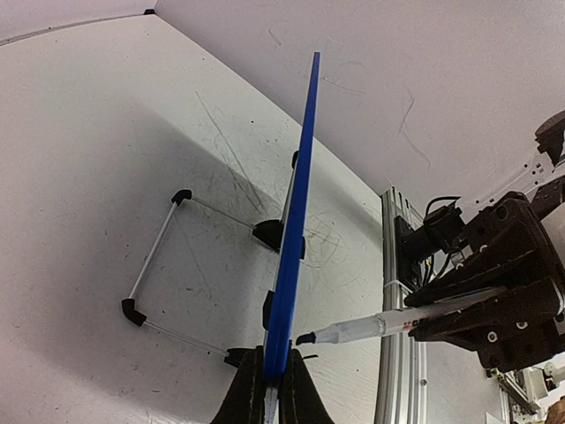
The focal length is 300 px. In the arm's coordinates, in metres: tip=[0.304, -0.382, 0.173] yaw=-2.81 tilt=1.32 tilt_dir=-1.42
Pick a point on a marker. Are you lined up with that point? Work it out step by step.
Marker: pixel (383, 324)
Spot straight below the gripper: (152, 400)
Offset right in the image ≈ 0.037 m
Offset up in the image ≈ 0.014 m
Image right, in the arm's axes = (cos(yaw), sin(yaw)) = (cos(-2.81), sin(-2.81)) = (-0.946, -0.326)
Image up, in the arm's axes = (-sin(yaw), cos(yaw)) = (0.326, -0.946)
Move = offset right × image right + offset up × image up = 0.037 × (-0.946, -0.326) + 0.014 × (0.326, -0.946) = (-0.030, -0.025) m
New position = tip + move = (0.304, -0.382) + (-0.030, -0.025) = (0.274, -0.407) m
Length of the move = √((-0.030)² + (-0.025)²) = 0.039 m
Lined up (within 0.02 m)? 0.039 ≥ 0.02, so no
